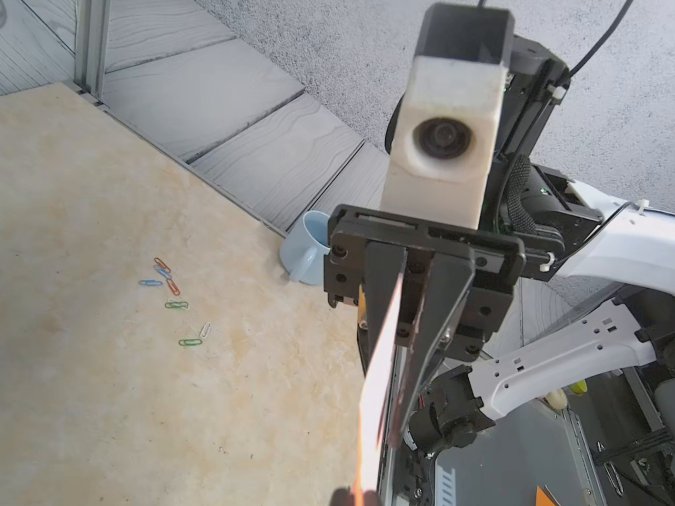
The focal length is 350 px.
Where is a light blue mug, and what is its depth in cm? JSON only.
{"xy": [302, 250], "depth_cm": 59.2}
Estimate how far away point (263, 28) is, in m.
0.570
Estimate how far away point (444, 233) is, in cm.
17.8
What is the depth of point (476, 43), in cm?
10.2
